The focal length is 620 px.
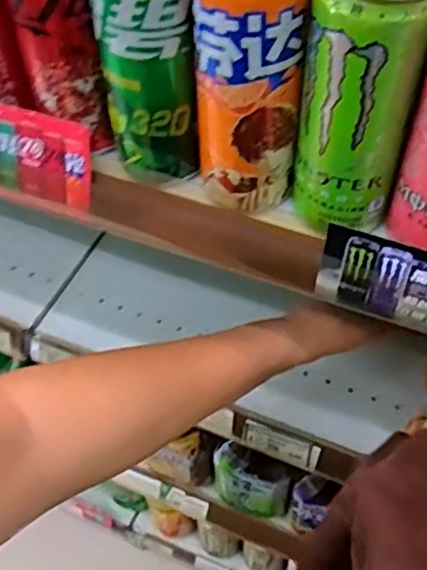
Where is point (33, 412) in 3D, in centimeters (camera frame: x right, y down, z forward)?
(-9.9, 7.0, 36.4)

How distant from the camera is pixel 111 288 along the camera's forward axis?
0.683m

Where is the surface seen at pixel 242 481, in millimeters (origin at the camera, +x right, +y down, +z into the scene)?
(37, 233, 776)

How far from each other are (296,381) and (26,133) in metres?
0.357

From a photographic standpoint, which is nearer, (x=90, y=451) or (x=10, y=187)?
(x=90, y=451)

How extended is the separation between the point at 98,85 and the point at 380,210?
177 millimetres

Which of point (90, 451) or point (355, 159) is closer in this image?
point (355, 159)

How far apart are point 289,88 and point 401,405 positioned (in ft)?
1.259

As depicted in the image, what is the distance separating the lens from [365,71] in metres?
0.262

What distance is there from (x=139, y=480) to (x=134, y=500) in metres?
0.368

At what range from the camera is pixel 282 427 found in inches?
22.99

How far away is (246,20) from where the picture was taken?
26.5cm

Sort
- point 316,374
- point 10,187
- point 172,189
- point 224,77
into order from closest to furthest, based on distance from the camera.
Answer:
1. point 224,77
2. point 172,189
3. point 10,187
4. point 316,374

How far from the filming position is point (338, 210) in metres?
0.335

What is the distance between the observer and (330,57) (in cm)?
26.7

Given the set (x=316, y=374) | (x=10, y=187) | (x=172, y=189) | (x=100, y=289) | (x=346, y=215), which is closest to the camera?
(x=346, y=215)

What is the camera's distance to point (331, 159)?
1.013 feet

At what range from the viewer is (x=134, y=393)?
399mm

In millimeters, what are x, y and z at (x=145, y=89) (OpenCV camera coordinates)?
(-36, -104, 327)

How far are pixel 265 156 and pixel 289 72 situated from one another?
0.051 metres

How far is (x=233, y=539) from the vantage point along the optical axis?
3.972 feet

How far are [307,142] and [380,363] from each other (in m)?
0.339

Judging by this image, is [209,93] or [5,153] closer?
[209,93]
